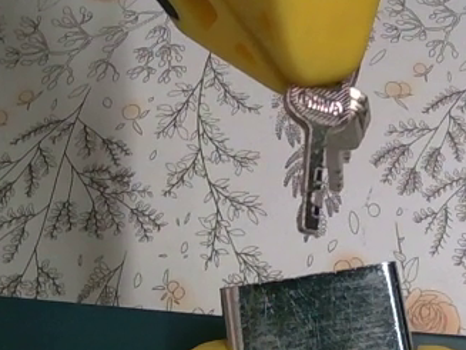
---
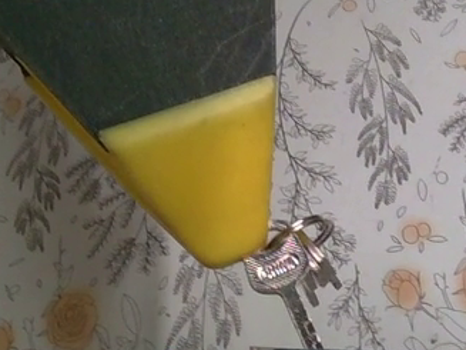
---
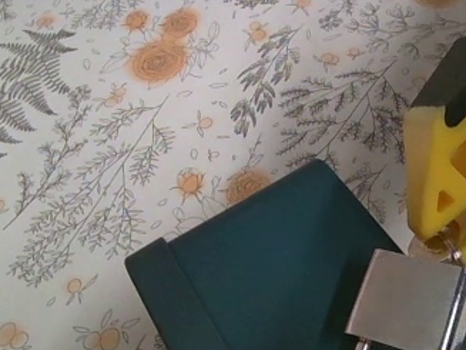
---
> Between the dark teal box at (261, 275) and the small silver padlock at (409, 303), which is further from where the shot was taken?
dark teal box
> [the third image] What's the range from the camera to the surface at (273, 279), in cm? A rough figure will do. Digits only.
17
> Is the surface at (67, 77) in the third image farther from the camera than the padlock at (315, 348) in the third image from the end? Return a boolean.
True
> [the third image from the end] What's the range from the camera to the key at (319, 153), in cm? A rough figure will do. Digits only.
10
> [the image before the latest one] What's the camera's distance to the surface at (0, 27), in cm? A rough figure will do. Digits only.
11
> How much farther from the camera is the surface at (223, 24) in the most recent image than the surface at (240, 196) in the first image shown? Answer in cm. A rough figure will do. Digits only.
18
